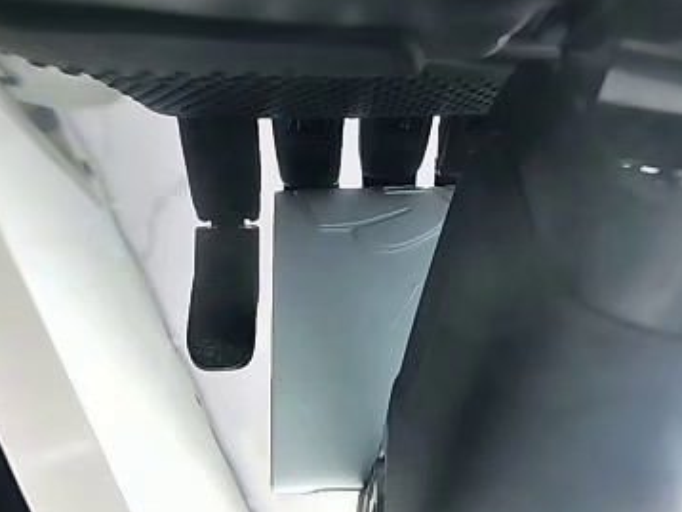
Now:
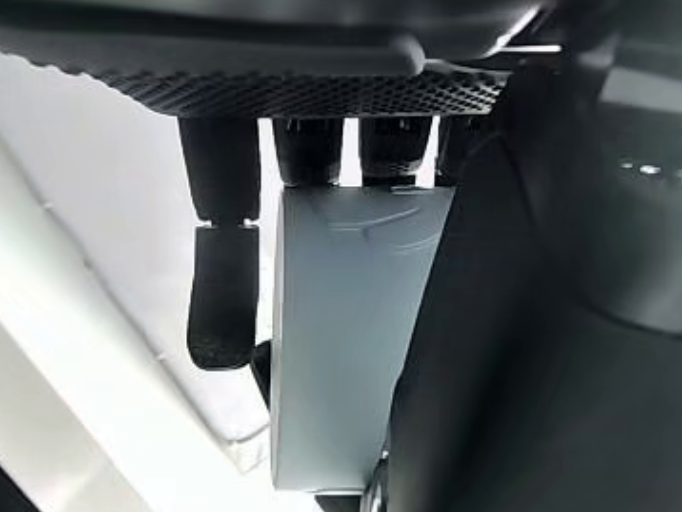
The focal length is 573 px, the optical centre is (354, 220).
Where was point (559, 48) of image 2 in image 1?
on the gripper
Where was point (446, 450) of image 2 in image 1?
on the gripper
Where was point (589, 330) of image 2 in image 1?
on the gripper
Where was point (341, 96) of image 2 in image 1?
on the gripper
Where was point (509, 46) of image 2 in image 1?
on the gripper
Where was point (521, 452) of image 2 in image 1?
on the gripper
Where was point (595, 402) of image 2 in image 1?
on the gripper
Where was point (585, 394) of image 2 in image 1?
on the gripper
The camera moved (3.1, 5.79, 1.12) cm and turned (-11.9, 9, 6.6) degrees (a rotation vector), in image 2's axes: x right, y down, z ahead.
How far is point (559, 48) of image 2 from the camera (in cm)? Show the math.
Match in image 1: it moves with the camera, so can't triangulate
Depth by eye ~ 5.9 cm
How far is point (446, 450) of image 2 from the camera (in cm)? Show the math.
Match in image 1: it moves with the camera, so can't triangulate
Depth by eye ~ 7.3 cm
